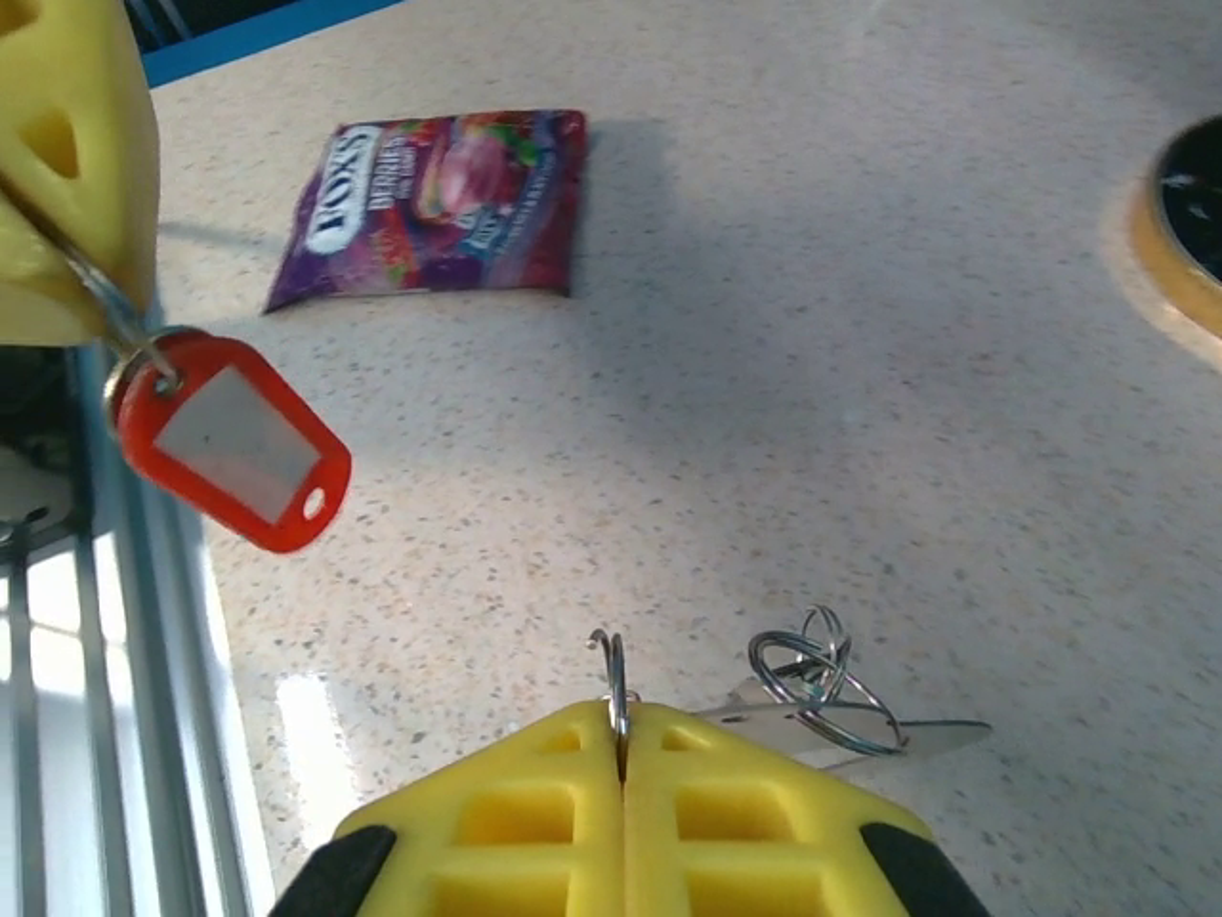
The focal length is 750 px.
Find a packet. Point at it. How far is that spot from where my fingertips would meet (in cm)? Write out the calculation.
Where the fingertips would meet: at (624, 744), depth ≈ 9.3 cm
Packet: at (430, 201), depth ≈ 38.8 cm
Ahead = object depth − fingertip depth = 38.8 − 9.3 = 29.5 cm
Right of the fingertips ≈ -9.7 cm
Down from the fingertips ≈ -17.2 cm
Distance = √(ahead² + right² + down²) = √(29.5² + (-9.7)² + (-17.2)²) = 35.5 cm
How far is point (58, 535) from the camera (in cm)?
34.0
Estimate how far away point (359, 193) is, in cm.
39.4
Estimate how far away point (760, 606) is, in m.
0.292
